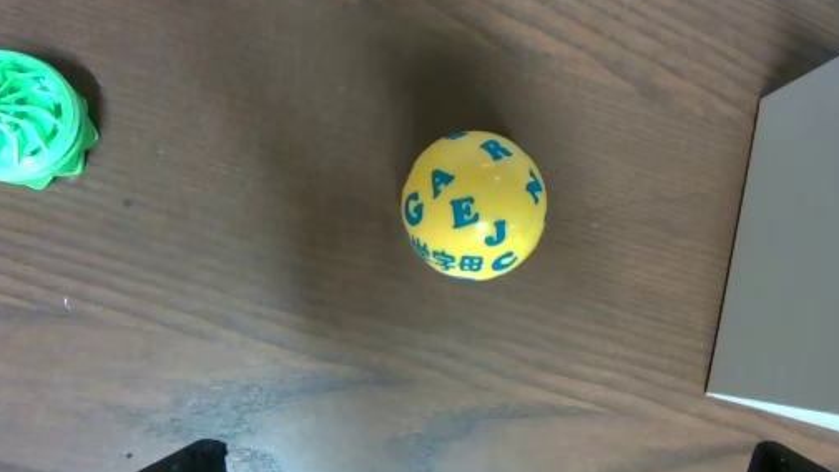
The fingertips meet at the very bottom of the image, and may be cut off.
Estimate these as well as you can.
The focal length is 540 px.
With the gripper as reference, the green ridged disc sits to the left.
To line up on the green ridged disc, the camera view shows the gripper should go up.
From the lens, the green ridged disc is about eight inches away.
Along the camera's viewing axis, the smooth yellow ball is eight inches out.
